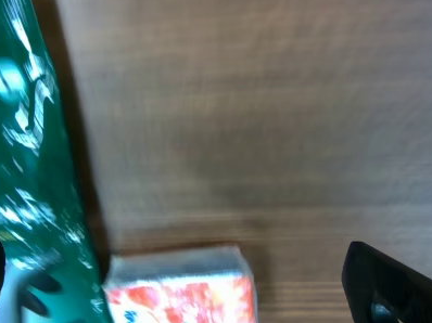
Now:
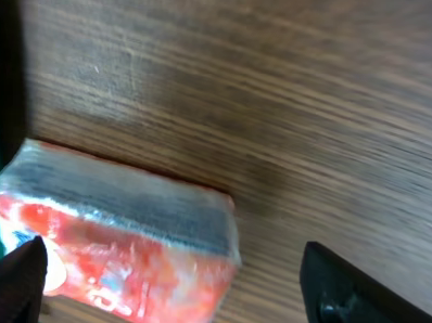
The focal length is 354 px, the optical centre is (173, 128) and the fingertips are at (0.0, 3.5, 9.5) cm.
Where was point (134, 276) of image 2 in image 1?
[200, 311]
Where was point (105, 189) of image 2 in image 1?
[167, 265]
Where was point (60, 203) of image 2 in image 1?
[147, 281]
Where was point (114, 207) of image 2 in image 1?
[175, 271]
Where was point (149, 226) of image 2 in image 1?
[197, 273]
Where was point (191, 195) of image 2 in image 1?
[213, 251]
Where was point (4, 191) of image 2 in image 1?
[114, 285]
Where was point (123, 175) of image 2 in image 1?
[173, 255]
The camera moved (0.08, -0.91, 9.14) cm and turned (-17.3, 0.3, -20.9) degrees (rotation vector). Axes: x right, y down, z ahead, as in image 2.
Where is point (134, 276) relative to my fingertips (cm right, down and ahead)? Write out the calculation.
Same point in image 1: (200, 311)
Lens distortion: small
Without the rotation = (200, 311) rotated by (17.3, -0.3, 20.9) degrees = (153, 190)
Shift in y = 190 - 276 = -86 px
Pixels from centre = 190 - 128 = 62 px
Depth = (focal length * move down - pixels from centre * move ahead) / shift = (354 * (-0.91) - 62 * 9.14) / (-86) = (-322.14 - 566.68) / (-86) = -888.82 / (-86) = 10.3 cm
Right of the camera = (x - centre x) * depth / focal length = (134 - 173) * 10.3 / 354 = -1.1 cm
Down from the camera = (y - centre y) * depth / focal length = (276 - 128) * 10.3 / 354 = 4.3 cm
Offset = (right, down, depth) - fingertips = (-1.1, 4.3, 10.3) - (0.0, 3.5, 9.5) = (-1.1, 0.8, 0.8) cm
Would the fingertips close on that exact spot? maybe
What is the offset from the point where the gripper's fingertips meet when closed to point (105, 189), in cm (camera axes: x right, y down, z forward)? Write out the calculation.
Same point in image 1: (167, 265)
Lens distortion: small
Without the rotation = (167, 265) rotated by (17.3, -0.3, 20.9) degrees = (139, 144)
Shift in y = 144 - 189 = -45 px
Pixels from centre = 144 - 128 = 16 px
Depth = (focal length * move down - pixels from centre * move ahead) / shift = (354 * (-0.91) - 16 * 9.14) / (-45) = (-322.14 - 146.24) / (-45) = -468.38 / (-45) = 10.4 cm
Right of the camera = (x - centre x) * depth / focal length = (105 - 173) * 10.4 / 354 = -2.0 cm
Down from the camera = (y - centre y) * depth / focal length = (189 - 128) * 10.4 / 354 = 1.8 cm
Offset = (right, down, depth) - fingertips = (-2.0, 1.8, 10.4) - (0.0, 3.5, 9.5) = (-2.0, -1.7, 0.9) cm
Would the fingertips close on that exact spot? no
